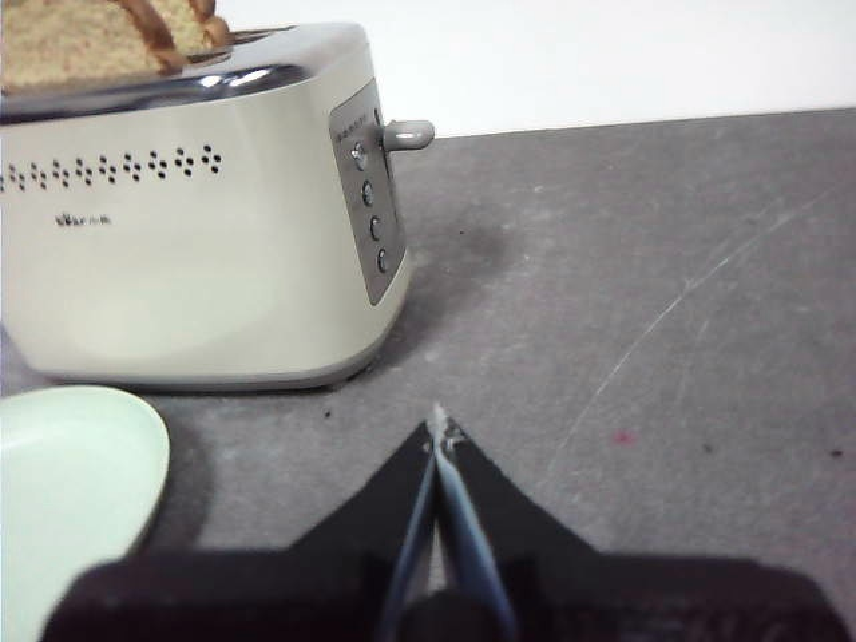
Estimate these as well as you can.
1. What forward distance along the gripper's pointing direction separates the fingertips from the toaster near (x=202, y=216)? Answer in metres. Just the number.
0.17
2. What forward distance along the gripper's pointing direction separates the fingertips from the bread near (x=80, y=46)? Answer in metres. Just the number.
0.20
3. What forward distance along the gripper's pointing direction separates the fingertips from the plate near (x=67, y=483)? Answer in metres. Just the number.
0.15
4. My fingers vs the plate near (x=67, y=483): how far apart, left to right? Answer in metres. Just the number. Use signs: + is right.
-0.19
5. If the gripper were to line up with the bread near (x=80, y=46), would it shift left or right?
left
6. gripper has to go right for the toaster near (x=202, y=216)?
No
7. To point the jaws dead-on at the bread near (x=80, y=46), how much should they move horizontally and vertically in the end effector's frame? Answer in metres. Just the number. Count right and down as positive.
[-0.17, -0.09]
